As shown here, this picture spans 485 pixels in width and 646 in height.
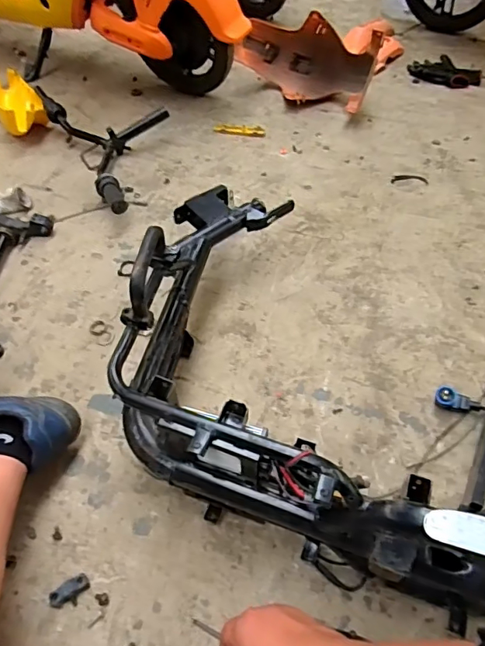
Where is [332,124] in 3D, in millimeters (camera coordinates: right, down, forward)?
(258, -570, 1410)

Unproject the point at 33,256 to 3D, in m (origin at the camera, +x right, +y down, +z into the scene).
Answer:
(-0.456, -0.146, 1.073)

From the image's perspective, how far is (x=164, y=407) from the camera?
1.864 feet

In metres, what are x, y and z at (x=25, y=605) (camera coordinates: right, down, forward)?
(-0.279, 0.364, 0.635)

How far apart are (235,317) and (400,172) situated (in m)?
0.630

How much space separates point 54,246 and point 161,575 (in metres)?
0.741

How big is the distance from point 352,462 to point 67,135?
1179mm

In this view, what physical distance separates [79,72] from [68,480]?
4.855 feet

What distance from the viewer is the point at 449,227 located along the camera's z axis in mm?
1109

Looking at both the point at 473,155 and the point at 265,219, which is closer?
the point at 265,219

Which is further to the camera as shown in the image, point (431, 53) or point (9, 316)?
point (431, 53)

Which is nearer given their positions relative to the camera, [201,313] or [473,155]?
[201,313]

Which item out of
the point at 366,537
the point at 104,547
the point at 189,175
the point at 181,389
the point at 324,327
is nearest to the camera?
the point at 366,537

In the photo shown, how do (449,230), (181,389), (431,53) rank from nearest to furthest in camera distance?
(181,389), (449,230), (431,53)

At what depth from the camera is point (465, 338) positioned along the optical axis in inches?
35.70

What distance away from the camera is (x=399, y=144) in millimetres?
1329

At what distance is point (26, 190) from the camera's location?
1188mm

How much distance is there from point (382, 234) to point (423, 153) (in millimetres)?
360

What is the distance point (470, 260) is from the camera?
3.427ft

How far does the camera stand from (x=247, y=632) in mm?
343

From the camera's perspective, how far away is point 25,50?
6.132ft

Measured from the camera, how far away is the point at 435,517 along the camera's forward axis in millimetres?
470

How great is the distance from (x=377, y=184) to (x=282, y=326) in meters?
0.519
